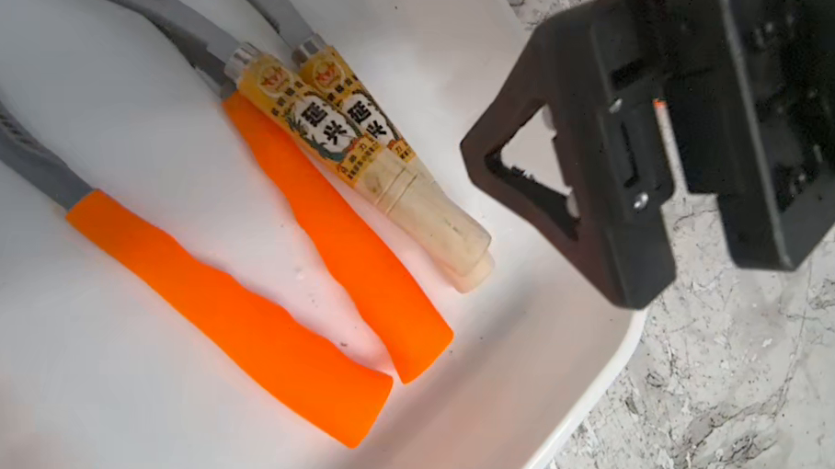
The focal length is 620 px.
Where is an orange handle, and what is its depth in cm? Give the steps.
Location: (301, 370)
Edge pixels: (67, 217), (376, 417)
Span in the image = √((376 − 67)² + (417 − 217)²) = 368 px
Physical span ≈ 14.5 cm
Depth = focal length × physical span / span in the image = 620 × 14.5 / 368 = 24.4 cm
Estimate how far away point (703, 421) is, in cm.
37.6
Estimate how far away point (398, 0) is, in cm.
33.5
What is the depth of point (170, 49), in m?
0.277
